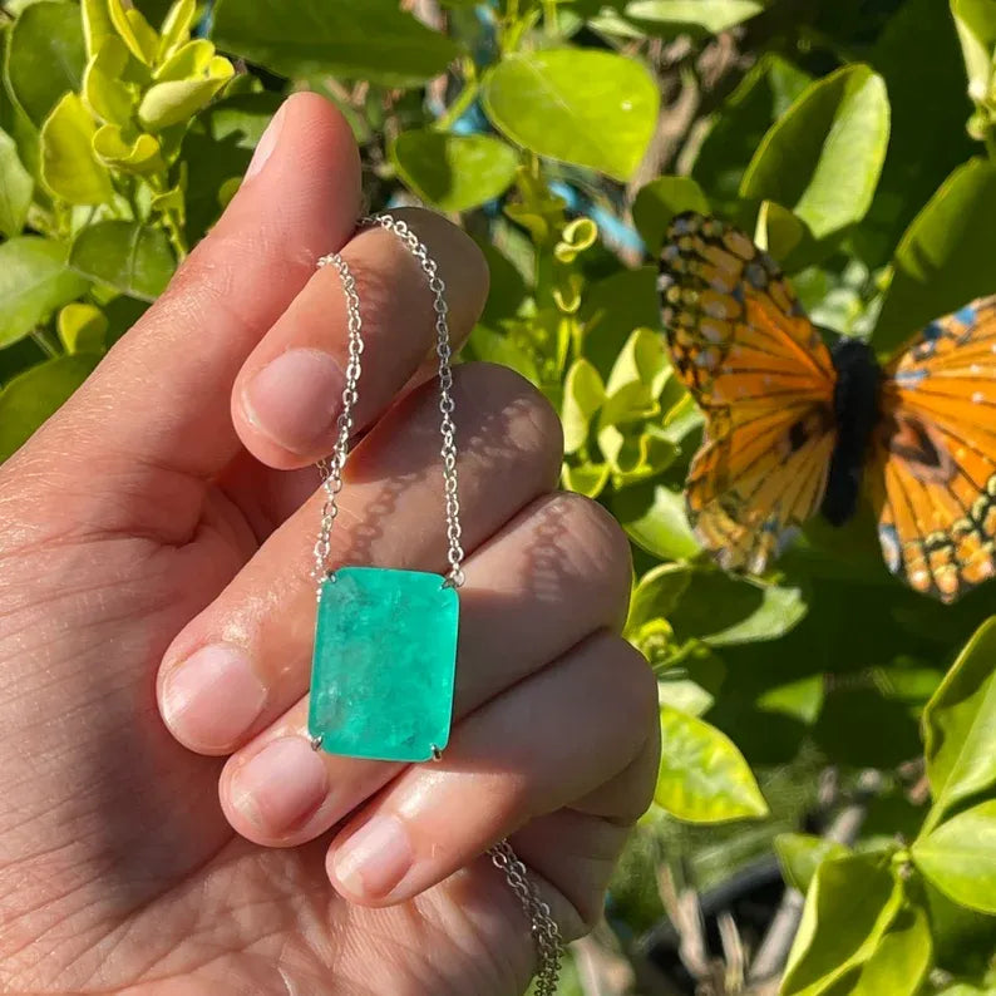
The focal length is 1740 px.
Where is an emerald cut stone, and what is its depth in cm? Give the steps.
Location: (383, 662)
Edge pixels: (375, 758), (390, 570)
Span in the image = √((390 - 375)² + (758 - 570)²) = 189 px
True span ≈ 2.2 cm
Distance = focal length · true span / span in the image = 1740 · 2.2 / 189 = 20.3 cm
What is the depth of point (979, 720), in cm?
24.5
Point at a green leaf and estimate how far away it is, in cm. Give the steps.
Location: (826, 152)
Edge pixels: (792, 210), (872, 72)
Span in the image = √((872 - 792)² + (210 - 72)²) = 160 px
True span ≈ 2.4 cm
Distance = focal length · true span / span in the image = 1740 · 2.4 / 160 = 26.1 cm
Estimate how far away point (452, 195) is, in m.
0.244
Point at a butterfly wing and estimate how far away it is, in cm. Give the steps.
Location: (747, 390)
Edge pixels: (716, 220), (772, 556)
Span in the image = √((772 - 716)² + (556 - 220)²) = 341 px
True span ≈ 5.2 cm
Distance = focal length · true span / span in the image = 1740 · 5.2 / 341 = 26.5 cm
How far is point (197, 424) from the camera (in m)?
0.221
